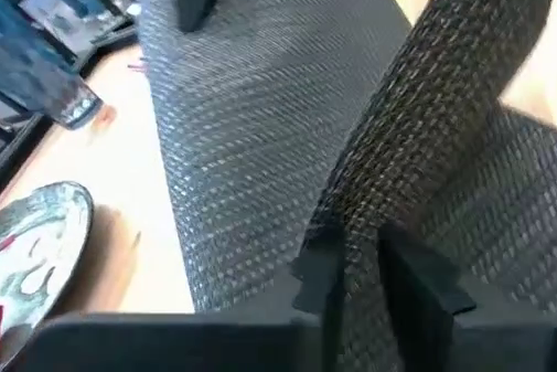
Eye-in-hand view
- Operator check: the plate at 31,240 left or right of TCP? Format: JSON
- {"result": "left"}
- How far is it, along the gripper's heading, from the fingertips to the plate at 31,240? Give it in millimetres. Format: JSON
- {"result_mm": 208}
